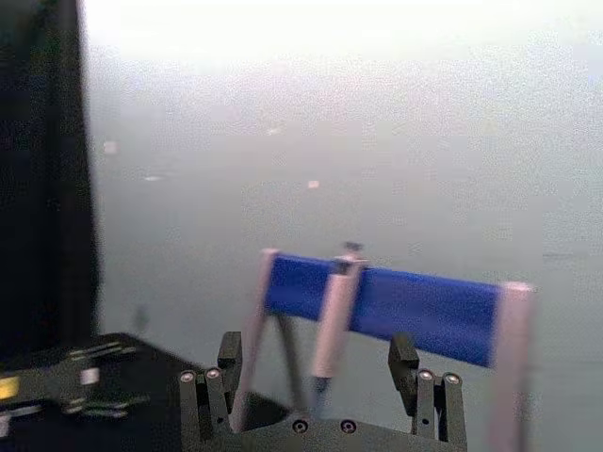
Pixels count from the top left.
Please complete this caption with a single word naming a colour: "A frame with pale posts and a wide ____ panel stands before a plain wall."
Blue
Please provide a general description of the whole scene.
Two dark gripper fingers extend into view from the bottom of the photo, facing a pale-posted frame with a blue panel and a slim, light-coloured implement positioned against it. Behind the frame is a plain, pale grey wall that is brightly lit towards the top. On the left, dark material hangs above a black surface, where some blurred grey equipment with a yellow patch is visible.
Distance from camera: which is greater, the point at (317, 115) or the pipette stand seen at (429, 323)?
The point at (317, 115) is more distant.
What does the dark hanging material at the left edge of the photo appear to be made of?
It appears to be made of black fabric.
